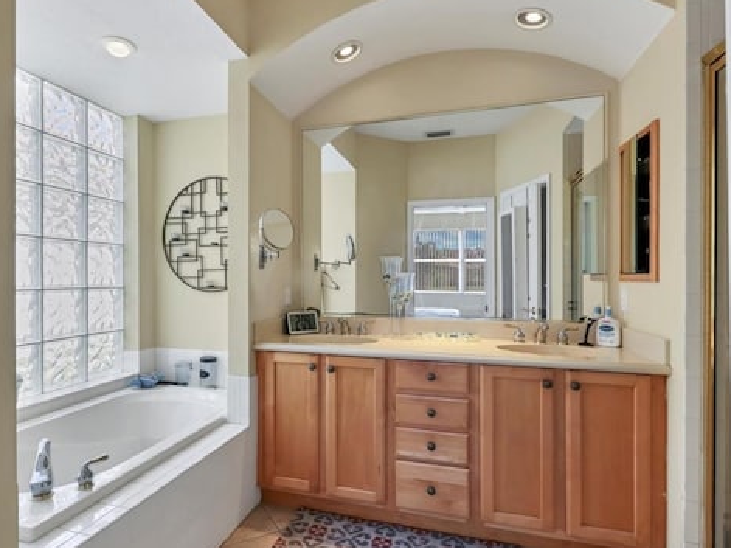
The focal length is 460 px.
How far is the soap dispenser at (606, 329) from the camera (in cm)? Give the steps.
Opposite edges: (609, 306), (607, 347)
Actual span ≈ 19.9 cm
Apparent span = sqrt((609 - 607)^2 + (347 - 306)^2) = 41 px
Distance from the camera = focal length * actual span / apparent span = 460 * 19.9 / 41 = 223.3 cm
